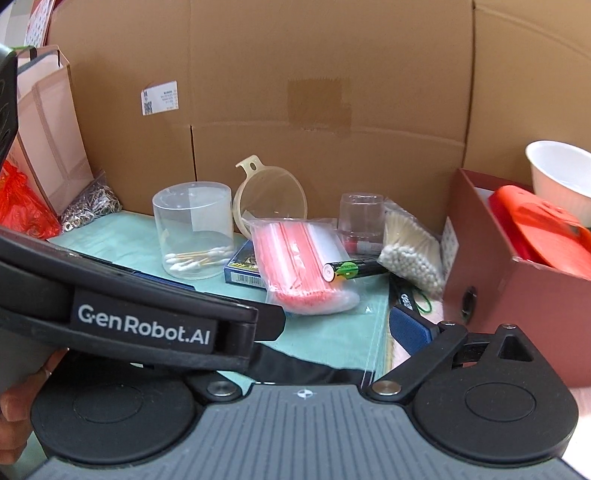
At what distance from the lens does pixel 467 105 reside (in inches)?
8.75

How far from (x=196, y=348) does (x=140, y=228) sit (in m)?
0.396

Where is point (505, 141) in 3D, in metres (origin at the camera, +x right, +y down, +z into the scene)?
(0.219, -0.105, 0.219)

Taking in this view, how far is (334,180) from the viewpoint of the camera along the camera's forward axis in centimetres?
30.9

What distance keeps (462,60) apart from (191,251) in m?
0.347

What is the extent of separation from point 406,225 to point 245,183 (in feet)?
0.550

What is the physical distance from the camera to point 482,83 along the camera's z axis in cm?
20.4

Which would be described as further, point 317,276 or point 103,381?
point 317,276

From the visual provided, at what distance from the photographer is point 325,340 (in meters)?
0.207

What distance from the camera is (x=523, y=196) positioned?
13.5 cm

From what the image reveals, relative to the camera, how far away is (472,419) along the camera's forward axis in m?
0.039

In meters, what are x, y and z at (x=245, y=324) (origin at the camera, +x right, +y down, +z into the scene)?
(-0.013, 0.022, 0.070)

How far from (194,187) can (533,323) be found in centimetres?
33.3

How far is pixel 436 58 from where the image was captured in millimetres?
211

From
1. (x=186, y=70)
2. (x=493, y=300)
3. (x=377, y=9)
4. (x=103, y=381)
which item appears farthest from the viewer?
(x=186, y=70)

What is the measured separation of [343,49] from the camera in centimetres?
23.8

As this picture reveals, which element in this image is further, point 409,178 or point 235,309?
point 409,178

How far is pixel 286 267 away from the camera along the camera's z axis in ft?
0.753

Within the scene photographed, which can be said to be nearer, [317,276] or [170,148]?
[317,276]

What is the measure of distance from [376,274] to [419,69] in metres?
0.212

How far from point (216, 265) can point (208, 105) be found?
20.1 cm

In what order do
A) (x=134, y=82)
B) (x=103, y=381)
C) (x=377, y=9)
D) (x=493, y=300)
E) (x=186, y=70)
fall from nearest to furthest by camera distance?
1. (x=103, y=381)
2. (x=493, y=300)
3. (x=377, y=9)
4. (x=186, y=70)
5. (x=134, y=82)

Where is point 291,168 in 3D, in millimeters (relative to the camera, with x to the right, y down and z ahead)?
(-5, -84, 319)
